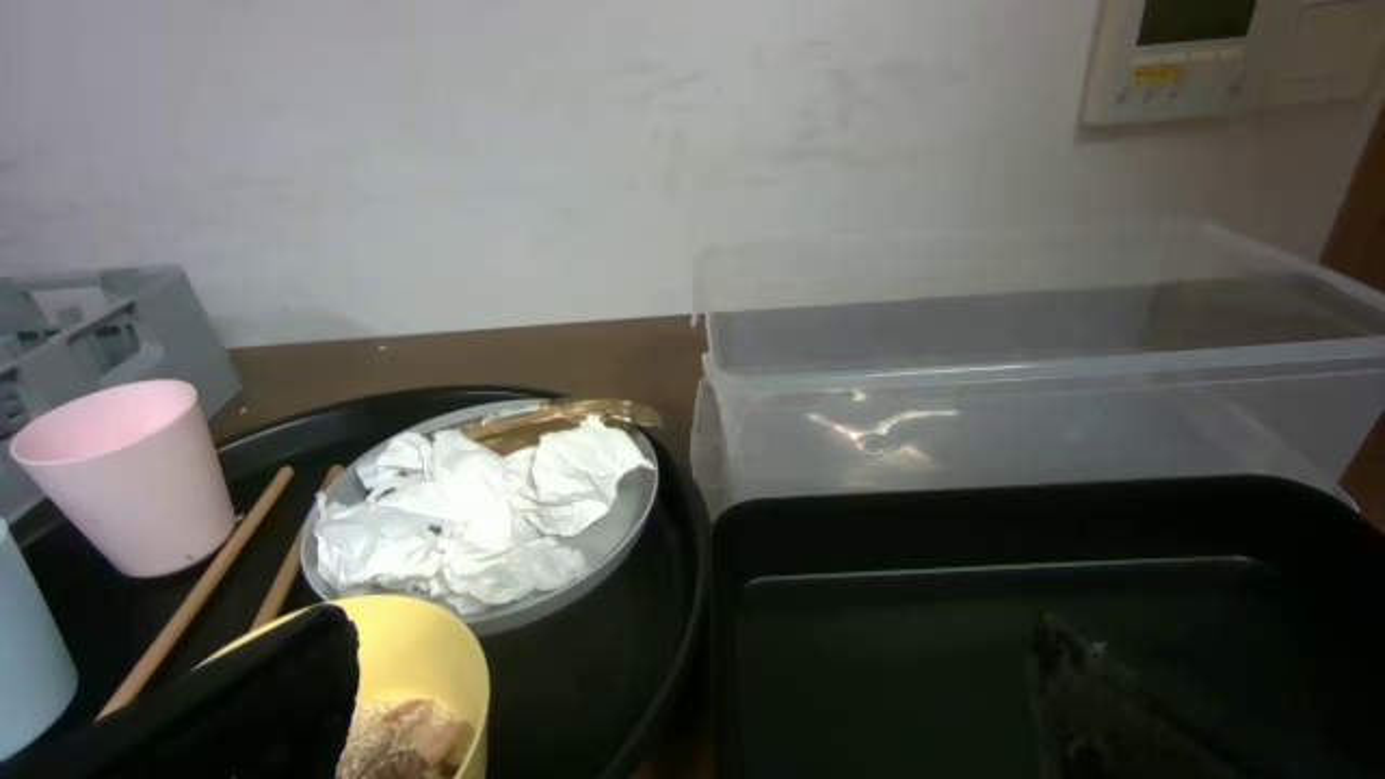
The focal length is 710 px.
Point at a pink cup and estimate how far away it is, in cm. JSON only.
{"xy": [126, 470], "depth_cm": 32.6}
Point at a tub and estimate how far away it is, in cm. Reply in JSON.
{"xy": [1039, 390], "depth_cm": 29.6}
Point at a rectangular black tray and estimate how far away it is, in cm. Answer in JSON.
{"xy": [977, 628], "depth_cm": 30.0}
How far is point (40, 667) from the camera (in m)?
0.281
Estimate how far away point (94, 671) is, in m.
0.314
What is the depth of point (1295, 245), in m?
0.601
